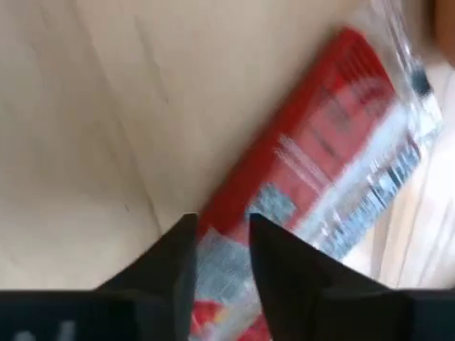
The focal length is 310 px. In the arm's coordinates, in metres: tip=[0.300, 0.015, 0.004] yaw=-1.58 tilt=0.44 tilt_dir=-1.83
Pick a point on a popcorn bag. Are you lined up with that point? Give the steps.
Popcorn bag: pixel (322, 171)
Going straight down, the gripper lands at: (209, 204)
Error right in the image ≈ 0.049 m
Error up in the image ≈ 0.008 m
Image right, in the arm's axes = (cos(yaw), sin(yaw)) = (cos(-1.58), sin(-1.58)) = (-0.009, -1.000)
Image up, in the arm's axes = (-sin(yaw), cos(yaw)) = (1.000, -0.009)
Move = error right * image right + error up * image up = 0.049 * (-0.009, -1.000) + 0.008 * (1.000, -0.009) = (0.008, -0.049) m
New position = tip + move = (0.300, 0.015) + (0.008, -0.049) = (0.308, -0.034) m
Distance to move = sqrt(0.008^2 + (-0.049)^2) = 0.050 m
Lined up (within 0.02 m)? 0.050 >= 0.02, so no
